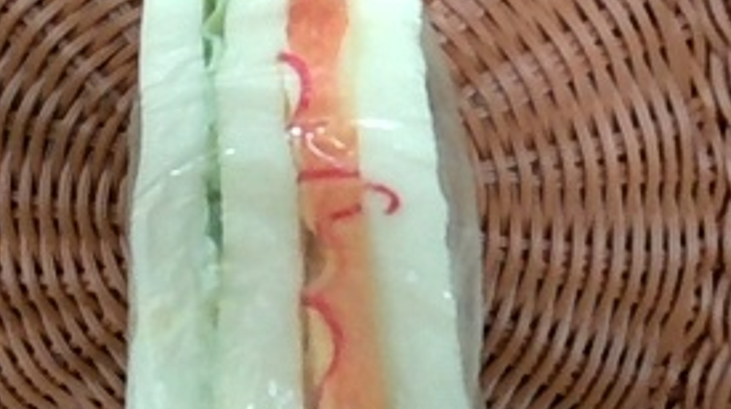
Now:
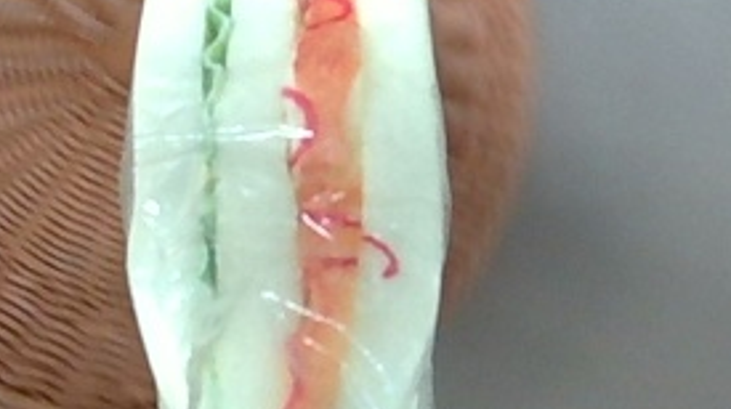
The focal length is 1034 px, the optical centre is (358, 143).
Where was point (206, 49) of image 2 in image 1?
moved
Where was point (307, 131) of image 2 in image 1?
moved
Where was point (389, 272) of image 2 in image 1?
moved
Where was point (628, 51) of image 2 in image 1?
out of view
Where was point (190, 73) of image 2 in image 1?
moved
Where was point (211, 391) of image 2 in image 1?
moved
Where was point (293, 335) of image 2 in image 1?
moved
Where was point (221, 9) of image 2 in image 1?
moved
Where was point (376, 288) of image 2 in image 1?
moved
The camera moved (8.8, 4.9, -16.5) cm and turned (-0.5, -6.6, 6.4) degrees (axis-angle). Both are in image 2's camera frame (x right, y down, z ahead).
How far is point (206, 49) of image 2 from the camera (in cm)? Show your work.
Match in image 1: it moved, so can't triangulate
Estimated depth ≈ 17.5 cm
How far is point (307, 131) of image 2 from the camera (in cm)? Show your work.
Match in image 1: it moved, so can't triangulate
Estimated depth ≈ 16.5 cm
